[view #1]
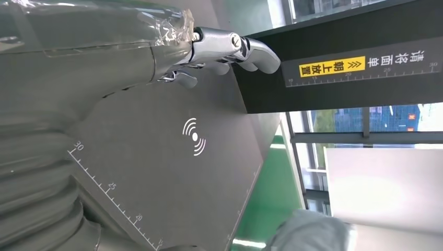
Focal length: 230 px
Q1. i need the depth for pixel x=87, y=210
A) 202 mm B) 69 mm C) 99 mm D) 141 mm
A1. A

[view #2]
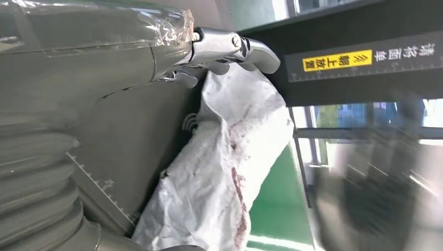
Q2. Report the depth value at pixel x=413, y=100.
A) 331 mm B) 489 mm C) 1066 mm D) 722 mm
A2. A

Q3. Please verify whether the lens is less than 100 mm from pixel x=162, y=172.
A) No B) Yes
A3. A

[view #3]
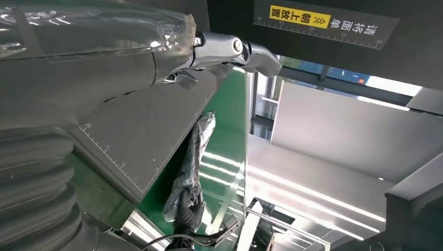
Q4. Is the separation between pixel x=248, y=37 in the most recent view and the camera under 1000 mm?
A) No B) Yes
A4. B

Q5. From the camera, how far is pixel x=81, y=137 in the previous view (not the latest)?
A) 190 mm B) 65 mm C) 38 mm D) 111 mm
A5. A

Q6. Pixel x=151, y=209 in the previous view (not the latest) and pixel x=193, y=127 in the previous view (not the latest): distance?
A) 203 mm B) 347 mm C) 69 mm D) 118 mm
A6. D

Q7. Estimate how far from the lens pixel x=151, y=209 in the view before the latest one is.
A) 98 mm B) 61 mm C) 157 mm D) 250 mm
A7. D

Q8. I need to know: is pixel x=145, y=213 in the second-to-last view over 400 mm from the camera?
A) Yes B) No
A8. B

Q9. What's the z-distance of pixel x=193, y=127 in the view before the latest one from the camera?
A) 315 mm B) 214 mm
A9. A

